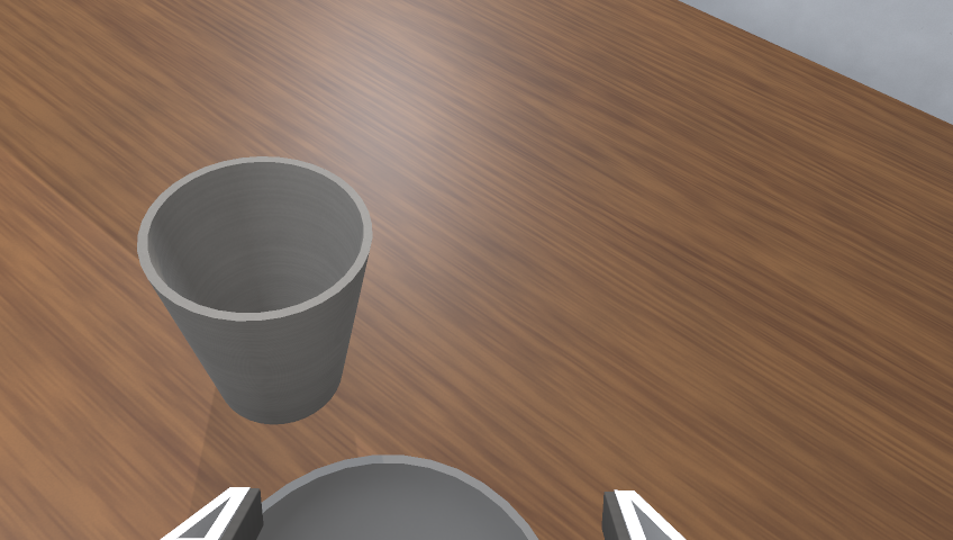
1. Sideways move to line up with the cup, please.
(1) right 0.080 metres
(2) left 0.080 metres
(2)
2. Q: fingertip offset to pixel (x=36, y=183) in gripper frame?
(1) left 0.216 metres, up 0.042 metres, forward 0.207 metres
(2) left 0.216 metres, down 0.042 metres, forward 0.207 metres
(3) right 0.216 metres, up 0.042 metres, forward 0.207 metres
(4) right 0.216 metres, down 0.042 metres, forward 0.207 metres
(1)
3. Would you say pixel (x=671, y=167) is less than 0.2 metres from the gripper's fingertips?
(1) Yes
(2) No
(2)
